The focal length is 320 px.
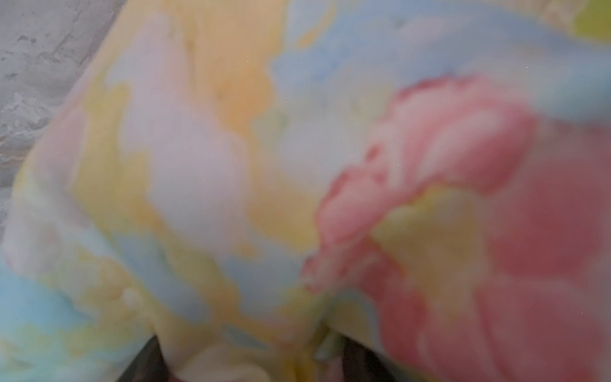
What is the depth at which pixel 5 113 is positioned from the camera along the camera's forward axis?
0.100 m

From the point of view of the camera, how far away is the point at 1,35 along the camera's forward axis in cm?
9.7

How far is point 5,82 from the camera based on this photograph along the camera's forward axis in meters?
0.099

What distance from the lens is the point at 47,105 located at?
10.3 cm

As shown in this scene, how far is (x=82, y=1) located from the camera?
10.1 cm
